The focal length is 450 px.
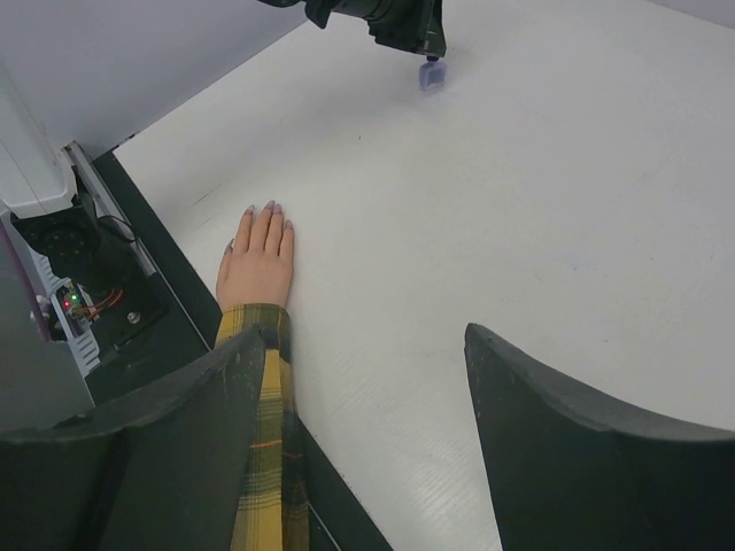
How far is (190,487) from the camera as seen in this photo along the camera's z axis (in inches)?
3.31

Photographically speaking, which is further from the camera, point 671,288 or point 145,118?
point 145,118

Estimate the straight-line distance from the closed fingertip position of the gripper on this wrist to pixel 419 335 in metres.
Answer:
0.303

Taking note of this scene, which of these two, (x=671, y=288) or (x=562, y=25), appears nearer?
(x=671, y=288)

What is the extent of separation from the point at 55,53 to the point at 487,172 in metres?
0.629

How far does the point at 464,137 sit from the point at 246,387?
507 millimetres

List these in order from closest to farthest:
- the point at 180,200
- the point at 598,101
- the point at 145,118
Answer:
the point at 598,101, the point at 180,200, the point at 145,118

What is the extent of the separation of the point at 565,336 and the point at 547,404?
0.365m

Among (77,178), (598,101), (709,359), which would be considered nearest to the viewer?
(709,359)

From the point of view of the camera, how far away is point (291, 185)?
0.579 metres

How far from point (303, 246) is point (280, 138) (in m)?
0.193

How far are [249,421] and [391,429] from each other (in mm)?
296

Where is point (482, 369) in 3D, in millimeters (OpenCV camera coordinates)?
(32, 25, 127)

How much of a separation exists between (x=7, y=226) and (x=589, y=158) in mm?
793

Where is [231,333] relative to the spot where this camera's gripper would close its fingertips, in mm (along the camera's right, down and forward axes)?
(-132, 33, 285)

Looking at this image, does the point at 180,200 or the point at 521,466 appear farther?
the point at 180,200

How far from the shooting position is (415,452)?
39.3 cm

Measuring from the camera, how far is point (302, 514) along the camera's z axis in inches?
14.52

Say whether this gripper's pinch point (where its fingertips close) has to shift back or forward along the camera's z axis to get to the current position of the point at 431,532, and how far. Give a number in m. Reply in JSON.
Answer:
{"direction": "forward", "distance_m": 0.212}

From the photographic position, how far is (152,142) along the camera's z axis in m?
0.683

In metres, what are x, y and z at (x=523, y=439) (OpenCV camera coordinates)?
(0.033, 0.034, 0.097)

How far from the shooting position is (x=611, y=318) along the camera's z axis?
1.368 feet

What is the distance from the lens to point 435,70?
58.6 cm

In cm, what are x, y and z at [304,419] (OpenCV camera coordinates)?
(-6.1, 13.2, 42.7)

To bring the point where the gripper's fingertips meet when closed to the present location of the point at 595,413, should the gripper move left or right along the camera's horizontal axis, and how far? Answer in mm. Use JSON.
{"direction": "right", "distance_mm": 41}

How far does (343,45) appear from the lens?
70.2 centimetres

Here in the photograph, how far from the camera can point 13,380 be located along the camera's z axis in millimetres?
513
